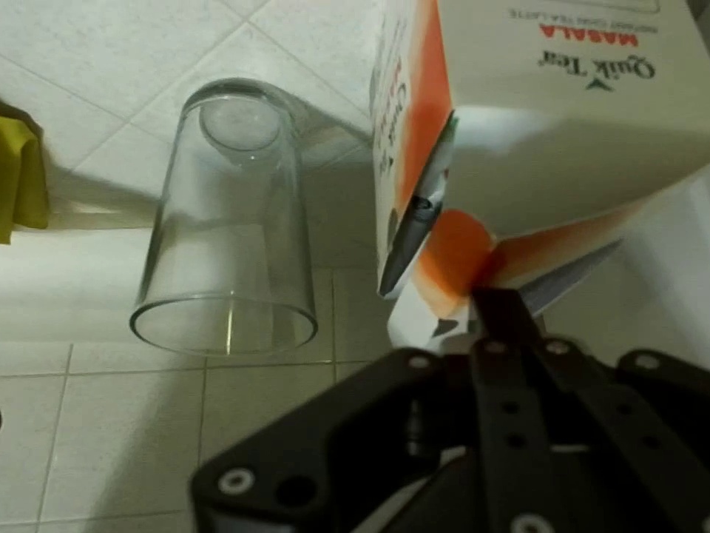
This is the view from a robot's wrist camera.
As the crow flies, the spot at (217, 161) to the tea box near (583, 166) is 18.9 cm.
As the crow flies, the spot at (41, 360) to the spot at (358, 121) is 34.0 cm.
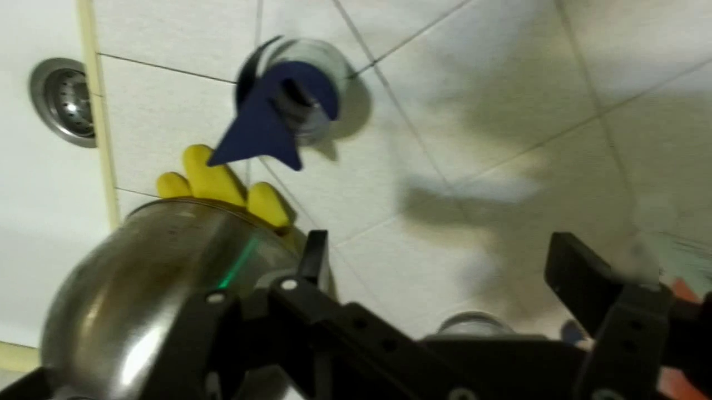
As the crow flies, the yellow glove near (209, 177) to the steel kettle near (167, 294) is 10.1 cm.
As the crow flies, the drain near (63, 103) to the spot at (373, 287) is 40.8 cm.
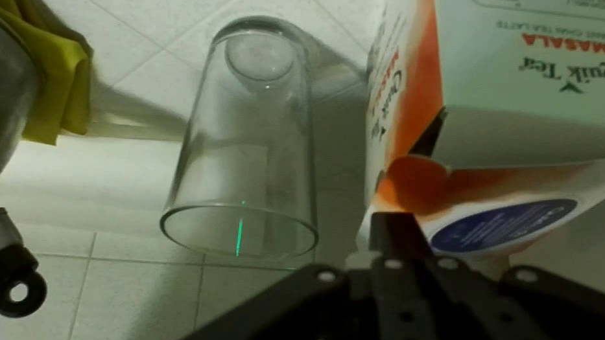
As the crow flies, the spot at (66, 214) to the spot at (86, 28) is 22.5 cm.
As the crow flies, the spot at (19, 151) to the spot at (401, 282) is 45.0 cm.
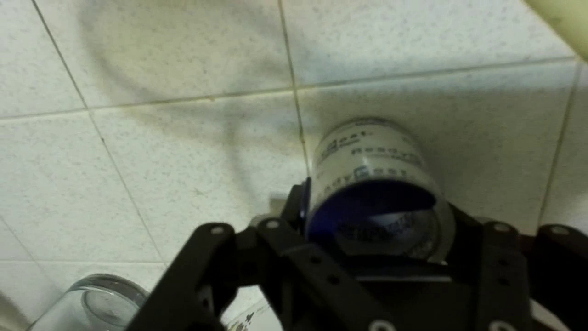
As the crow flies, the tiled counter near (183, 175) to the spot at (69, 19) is 8.6 cm.
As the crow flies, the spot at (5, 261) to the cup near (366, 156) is 29.2 cm.
